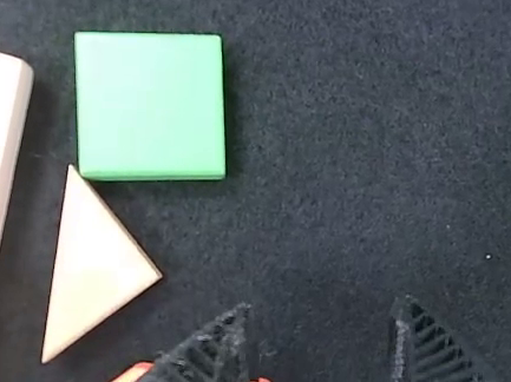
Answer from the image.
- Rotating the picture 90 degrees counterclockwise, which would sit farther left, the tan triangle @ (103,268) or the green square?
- the green square
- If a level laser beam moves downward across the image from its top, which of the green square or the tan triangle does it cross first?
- the green square
